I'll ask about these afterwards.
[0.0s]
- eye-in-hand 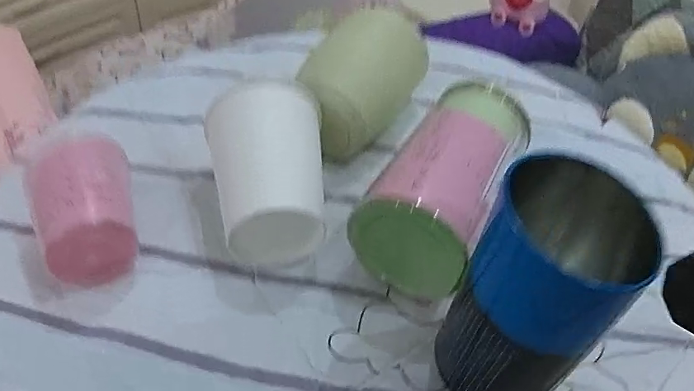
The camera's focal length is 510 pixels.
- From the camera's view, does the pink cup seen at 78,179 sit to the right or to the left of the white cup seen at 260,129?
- left
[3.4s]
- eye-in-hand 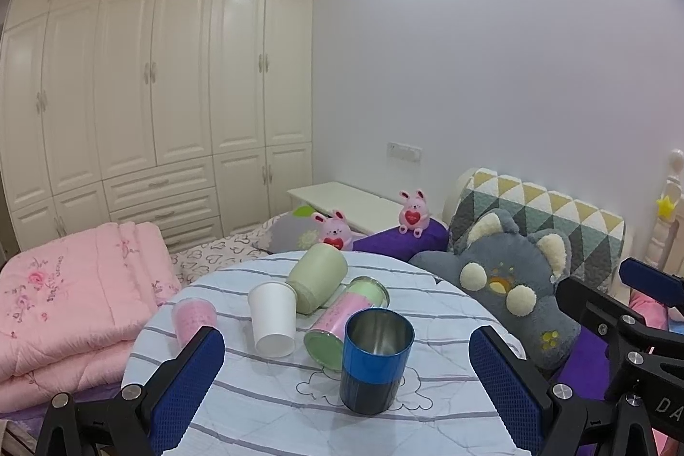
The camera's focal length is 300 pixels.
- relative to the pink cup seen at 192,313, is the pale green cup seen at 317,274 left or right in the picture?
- right
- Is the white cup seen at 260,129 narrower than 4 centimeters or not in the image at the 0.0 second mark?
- nope
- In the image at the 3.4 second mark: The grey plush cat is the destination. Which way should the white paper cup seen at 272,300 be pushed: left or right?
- right
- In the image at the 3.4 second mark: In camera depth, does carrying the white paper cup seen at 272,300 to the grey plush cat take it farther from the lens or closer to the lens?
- farther
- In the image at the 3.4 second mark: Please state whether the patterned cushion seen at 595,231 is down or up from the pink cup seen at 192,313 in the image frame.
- up
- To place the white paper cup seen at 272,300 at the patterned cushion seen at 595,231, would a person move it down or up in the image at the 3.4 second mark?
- up
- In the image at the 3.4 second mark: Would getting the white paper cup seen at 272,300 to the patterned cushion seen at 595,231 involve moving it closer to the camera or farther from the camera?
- farther
